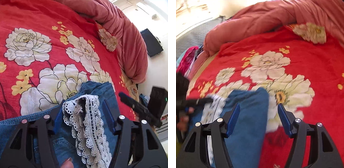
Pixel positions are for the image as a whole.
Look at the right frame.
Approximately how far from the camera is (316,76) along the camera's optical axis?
0.557 feet

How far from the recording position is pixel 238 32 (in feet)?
1.44

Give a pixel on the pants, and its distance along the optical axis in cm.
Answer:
(249, 103), 16.5 cm

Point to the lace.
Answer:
(212, 105)

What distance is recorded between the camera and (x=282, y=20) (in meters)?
0.31

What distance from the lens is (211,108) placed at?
16.5 centimetres

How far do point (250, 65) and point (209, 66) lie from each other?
14.16 inches

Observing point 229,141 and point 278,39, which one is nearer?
point 229,141

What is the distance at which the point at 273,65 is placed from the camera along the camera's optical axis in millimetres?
249

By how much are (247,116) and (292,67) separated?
180 millimetres

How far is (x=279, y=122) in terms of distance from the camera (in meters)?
0.13

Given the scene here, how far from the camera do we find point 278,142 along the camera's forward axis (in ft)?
0.35

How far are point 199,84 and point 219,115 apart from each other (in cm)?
32.7

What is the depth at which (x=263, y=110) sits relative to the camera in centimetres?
14.8

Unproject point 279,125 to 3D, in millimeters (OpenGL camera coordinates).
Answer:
(37, -76, -128)

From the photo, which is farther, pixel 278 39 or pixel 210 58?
pixel 210 58

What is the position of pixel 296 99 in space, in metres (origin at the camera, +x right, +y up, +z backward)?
(0.078, -0.032, -0.154)

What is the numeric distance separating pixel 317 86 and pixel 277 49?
9.02 inches

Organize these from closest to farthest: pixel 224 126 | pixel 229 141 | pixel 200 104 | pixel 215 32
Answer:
pixel 224 126, pixel 229 141, pixel 200 104, pixel 215 32
